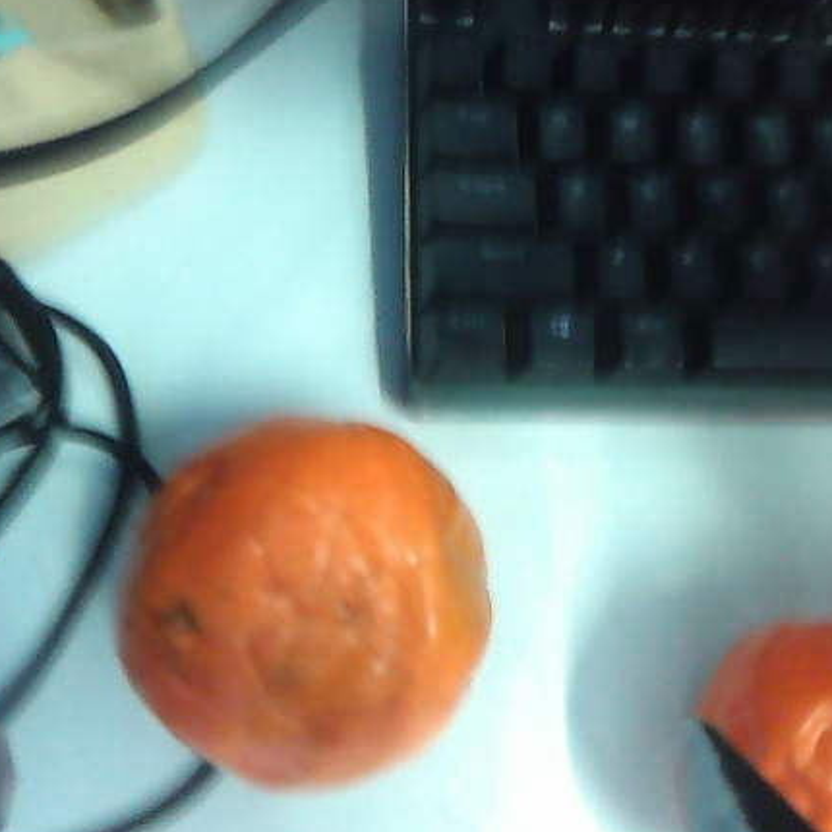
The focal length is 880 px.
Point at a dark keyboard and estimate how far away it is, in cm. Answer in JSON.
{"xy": [711, 173], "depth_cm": 24.3}
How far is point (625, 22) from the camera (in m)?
0.253
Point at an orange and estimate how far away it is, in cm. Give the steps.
Location: (306, 612)
Opposite edges: (225, 766), (391, 434)
Span in the image = sqrt((391 - 225)^2 + (766 - 434)^2) = 371 px
Physical span ≈ 7.2 cm
Depth = focal length * physical span / span in the image = 880 * 7.2 / 371 = 17.1 cm
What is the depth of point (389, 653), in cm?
16.4
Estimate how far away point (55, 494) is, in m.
0.232
